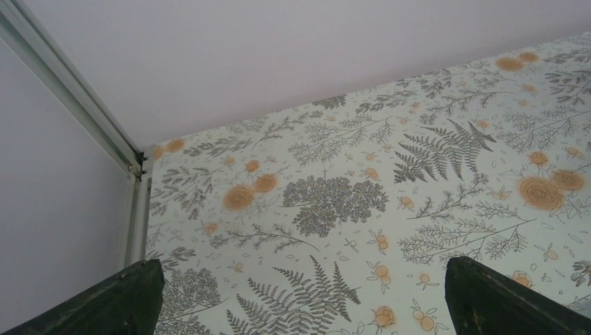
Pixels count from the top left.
What depth does the camera see the point at (189, 87) at? -> around 446mm
Verify: the point at (509, 156) has smaller depth from the camera than the point at (259, 317). Reply YES or NO. -> NO
What distance is the point at (220, 306) from the camera at? -> around 312mm
Estimate the depth separation of the point at (332, 89) relative to the point at (198, 220). -> around 126mm
